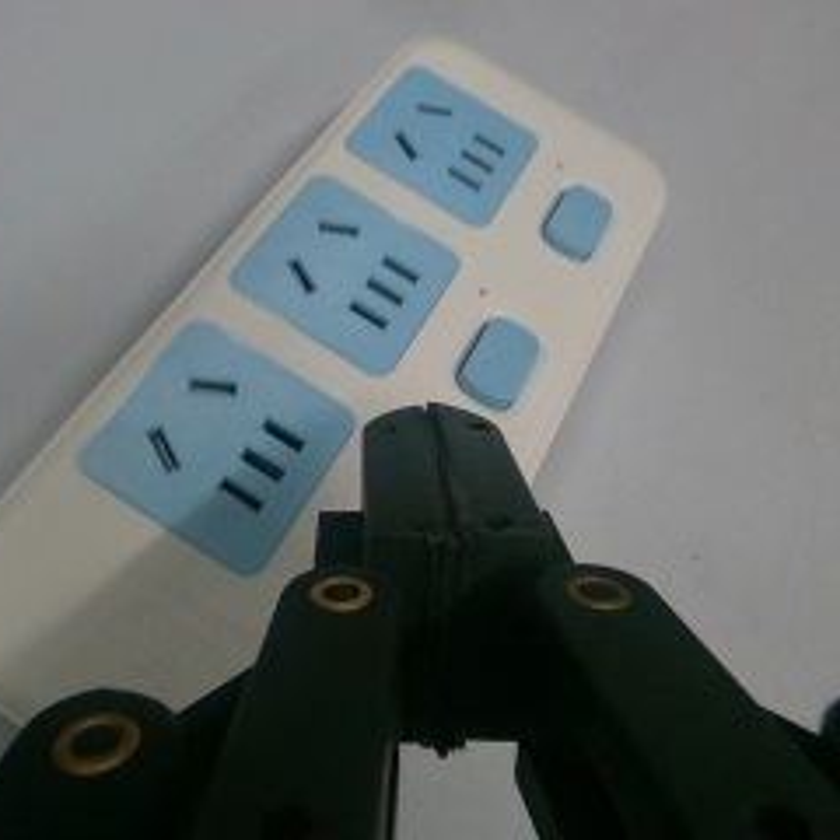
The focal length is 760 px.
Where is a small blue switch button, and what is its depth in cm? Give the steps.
Position in the image: (498, 358)
Edge pixels: (470, 348), (526, 377)
Apparent size = √((526 - 470)² + (377 - 348)²) = 63 px
Actual size ≈ 1.2 cm
Distance = focal length × actual size / apparent size = 760 × 1.2 / 63 = 14.5 cm
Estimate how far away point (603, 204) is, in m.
0.163
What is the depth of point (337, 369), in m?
0.135
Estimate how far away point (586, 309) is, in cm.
15.2
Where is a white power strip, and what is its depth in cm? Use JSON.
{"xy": [411, 285], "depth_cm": 14.5}
